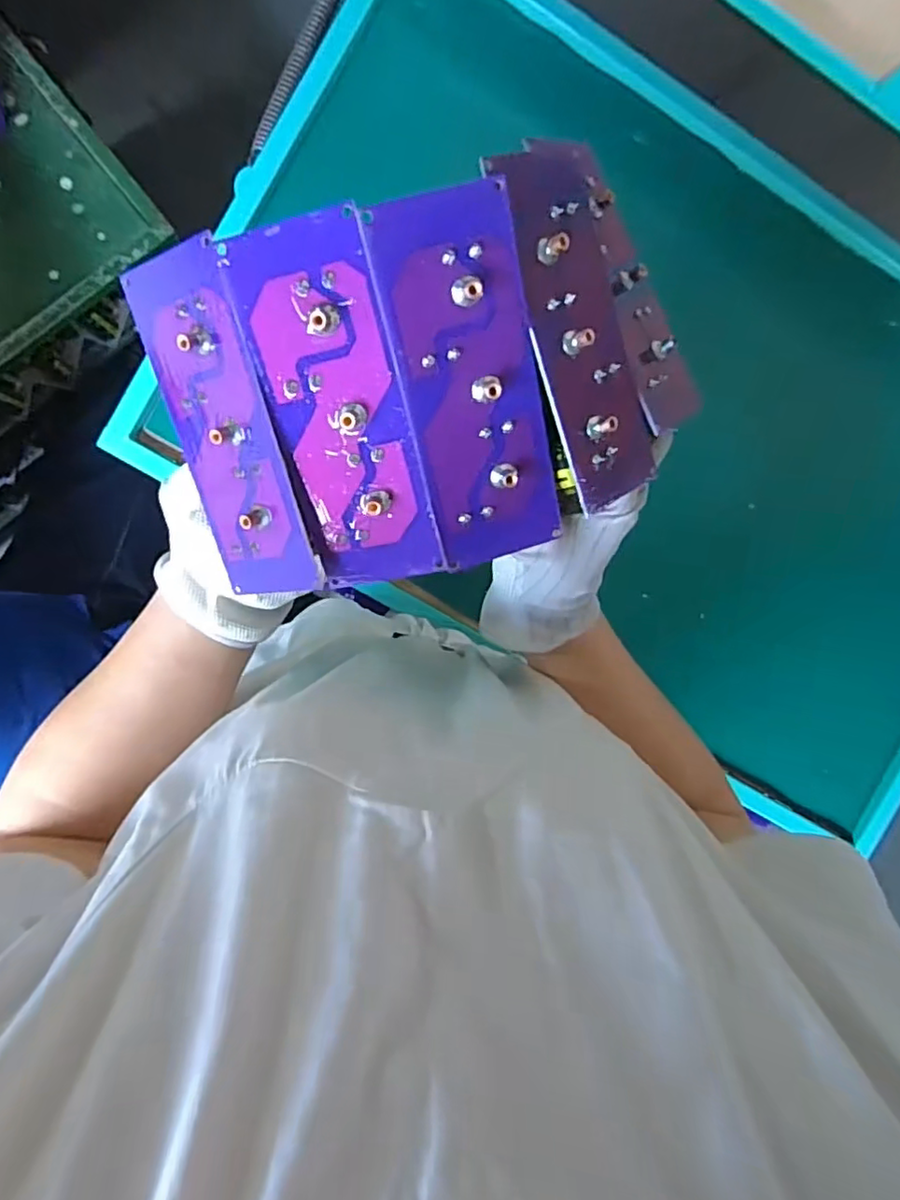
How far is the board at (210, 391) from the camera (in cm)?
25.3
